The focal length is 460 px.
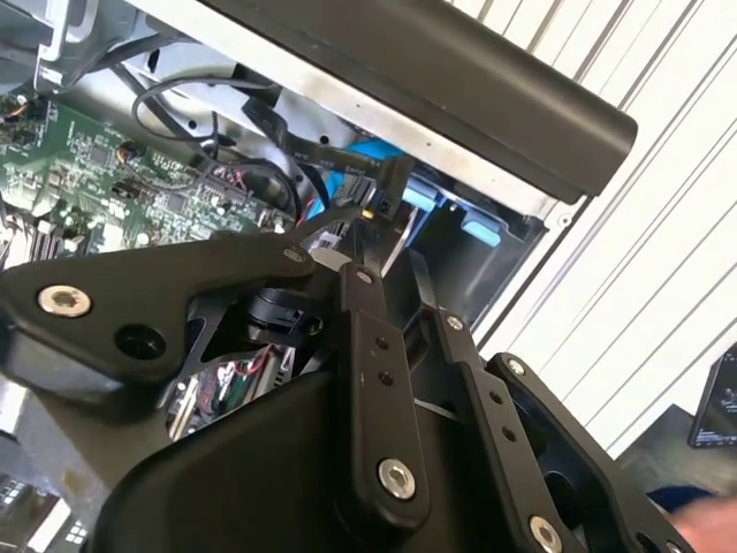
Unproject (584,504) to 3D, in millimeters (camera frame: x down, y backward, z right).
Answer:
(45, -89, 43)

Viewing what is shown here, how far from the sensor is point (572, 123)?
0.16m

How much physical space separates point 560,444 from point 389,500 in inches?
2.13

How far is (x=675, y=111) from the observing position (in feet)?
1.02

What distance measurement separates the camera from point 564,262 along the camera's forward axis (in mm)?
366

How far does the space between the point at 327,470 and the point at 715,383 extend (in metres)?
0.63

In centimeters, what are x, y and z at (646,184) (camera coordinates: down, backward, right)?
(-6.6, -33.6, 20.8)

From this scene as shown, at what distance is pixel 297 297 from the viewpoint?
0.343ft

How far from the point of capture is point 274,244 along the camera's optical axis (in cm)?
11.2

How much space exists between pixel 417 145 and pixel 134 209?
0.25 metres

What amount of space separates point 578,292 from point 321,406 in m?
0.35

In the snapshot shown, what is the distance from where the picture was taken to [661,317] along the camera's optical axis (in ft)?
1.26

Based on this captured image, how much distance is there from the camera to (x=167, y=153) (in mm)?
321

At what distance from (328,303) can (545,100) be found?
0.11 meters

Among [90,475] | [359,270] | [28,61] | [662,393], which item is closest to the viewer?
[90,475]

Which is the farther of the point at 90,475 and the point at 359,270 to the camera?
the point at 359,270

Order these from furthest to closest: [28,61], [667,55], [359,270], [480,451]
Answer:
1. [667,55]
2. [28,61]
3. [359,270]
4. [480,451]

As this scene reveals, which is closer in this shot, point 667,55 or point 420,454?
point 420,454

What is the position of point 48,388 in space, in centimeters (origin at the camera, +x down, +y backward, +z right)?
(1.6, -6.5, -4.6)

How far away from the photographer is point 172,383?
2.70 inches

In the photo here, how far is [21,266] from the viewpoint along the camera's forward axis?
0.07m

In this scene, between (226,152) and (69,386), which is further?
(226,152)

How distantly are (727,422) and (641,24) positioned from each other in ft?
1.62
